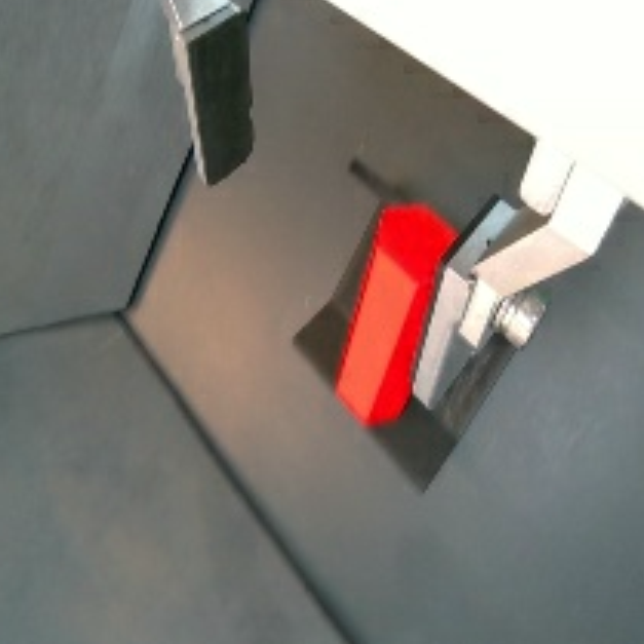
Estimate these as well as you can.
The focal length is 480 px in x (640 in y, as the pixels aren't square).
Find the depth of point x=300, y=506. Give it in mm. 388 millimetres
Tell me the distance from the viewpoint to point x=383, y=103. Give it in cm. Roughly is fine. 36 centimetres
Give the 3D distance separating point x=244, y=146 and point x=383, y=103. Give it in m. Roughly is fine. 0.22 metres
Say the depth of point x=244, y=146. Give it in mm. 157 millimetres
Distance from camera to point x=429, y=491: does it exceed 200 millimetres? yes
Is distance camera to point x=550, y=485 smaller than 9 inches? no
